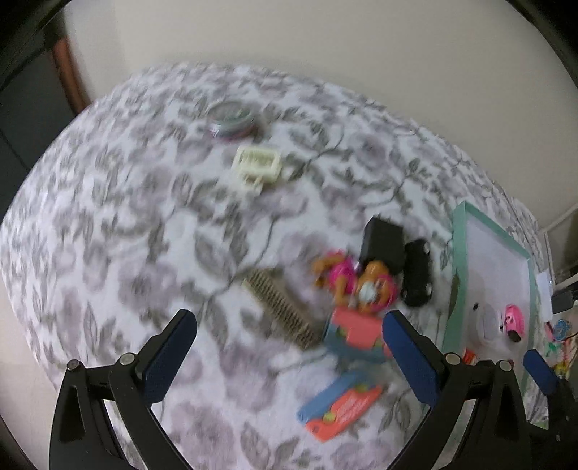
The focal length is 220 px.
| camera range to the bristled comb at <284, 307> | 179 mm. |
| the floral cloth at <108, 253> depth from viewpoint | 192 mm. |
| closest between pixel <179, 353> and the black box at <382, 246> | Pixel <179, 353>. |
| camera-to-black toy car at <417, 274> distance | 193 mm. |
| 3D distance between the floral cloth at <108, 253> and the bristled comb at <284, 307> | 207 mm. |
| measured distance the black box at <382, 246> to the coral-and-blue toy at <356, 336> | 86 mm. |
| closer to viewer the coral-and-blue toy at <356, 336> vs pixel <216, 225> | The coral-and-blue toy at <356, 336>. |
